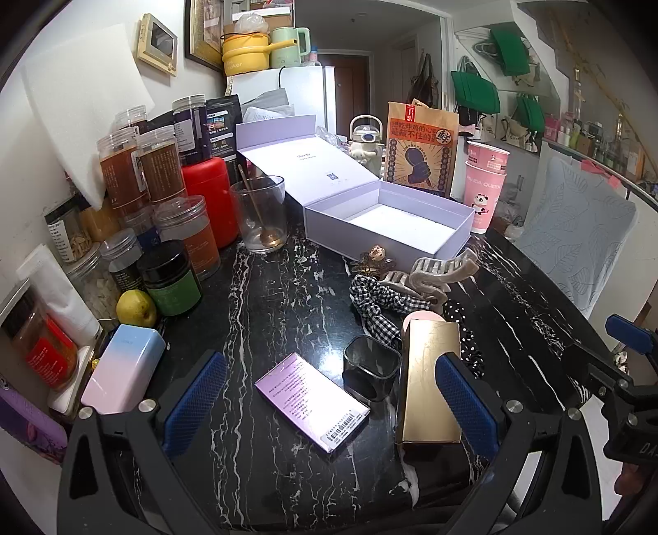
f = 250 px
more distant of the pear seen at x=136, y=309 / the open lavender box seen at x=370, y=243 ... open lavender box
far object the black square cup seen at x=372, y=366 vs the red canister seen at x=209, y=197 ... red canister
estimated depth of the pastel case seen at x=123, y=370 (metres) ... 0.178
the flat purple packet seen at x=312, y=399 camera distance (metres) ... 0.187
farthest of the point at x=335, y=176 and the gingham scrunchie seen at x=378, y=300 ... point at x=335, y=176
